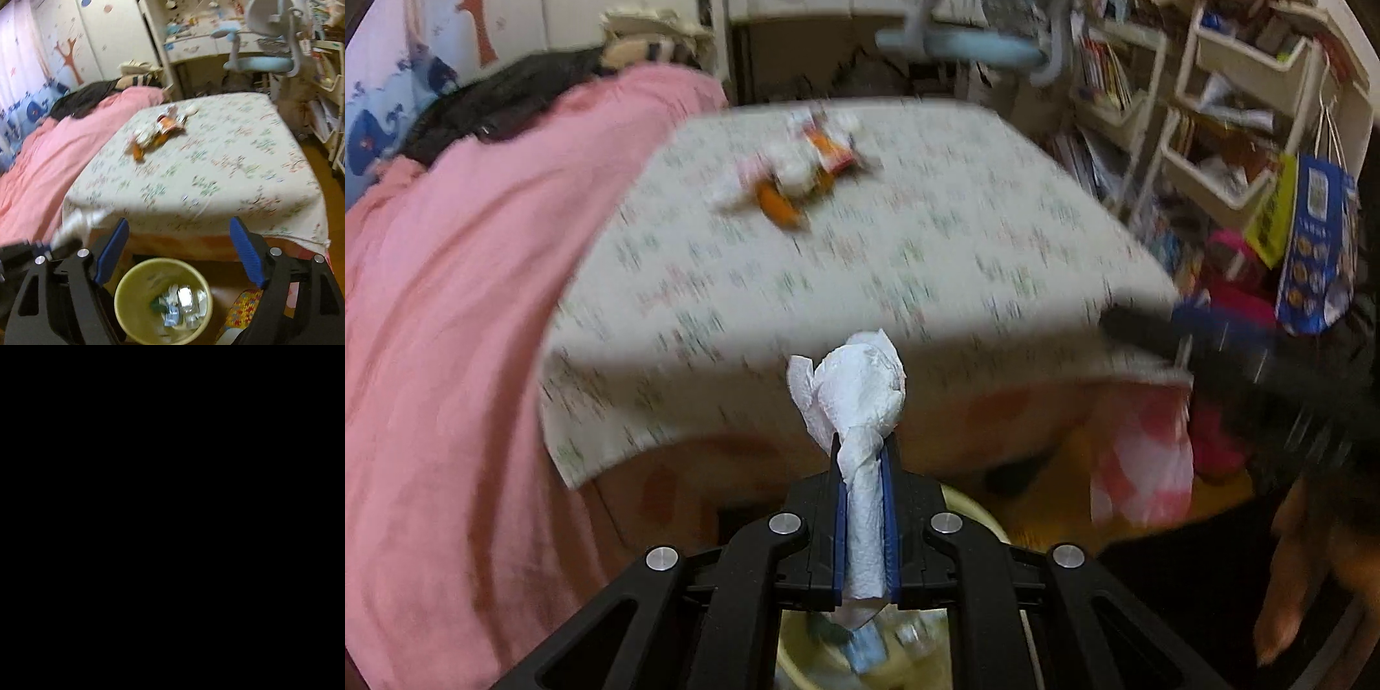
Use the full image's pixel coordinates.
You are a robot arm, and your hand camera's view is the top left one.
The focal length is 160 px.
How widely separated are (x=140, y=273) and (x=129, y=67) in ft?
4.274

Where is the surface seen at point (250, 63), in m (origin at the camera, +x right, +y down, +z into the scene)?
(0.368, -0.537, 0.594)

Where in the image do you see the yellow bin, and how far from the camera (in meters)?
(163,300), 0.404 meters

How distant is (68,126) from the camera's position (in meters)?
0.658

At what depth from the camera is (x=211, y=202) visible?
0.208 m

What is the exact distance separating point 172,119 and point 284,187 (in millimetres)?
325

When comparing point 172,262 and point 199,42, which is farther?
point 199,42

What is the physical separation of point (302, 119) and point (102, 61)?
1.729 m

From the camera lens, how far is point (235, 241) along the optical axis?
0.317ft

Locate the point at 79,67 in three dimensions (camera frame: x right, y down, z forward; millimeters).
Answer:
(-977, -1093, 1232)

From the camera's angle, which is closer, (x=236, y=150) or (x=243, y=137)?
(x=236, y=150)

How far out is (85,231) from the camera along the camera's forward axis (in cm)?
15.7

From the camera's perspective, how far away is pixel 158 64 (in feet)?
3.825

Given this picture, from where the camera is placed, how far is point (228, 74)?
4.715 feet

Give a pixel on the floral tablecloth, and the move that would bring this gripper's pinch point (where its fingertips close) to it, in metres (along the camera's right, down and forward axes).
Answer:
[232, 170], offset (0.086, -0.045, 0.111)

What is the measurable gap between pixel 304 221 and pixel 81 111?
97.4cm

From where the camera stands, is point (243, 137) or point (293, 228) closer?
point (293, 228)

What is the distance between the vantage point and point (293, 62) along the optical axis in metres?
0.499

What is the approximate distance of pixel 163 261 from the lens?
1.076ft
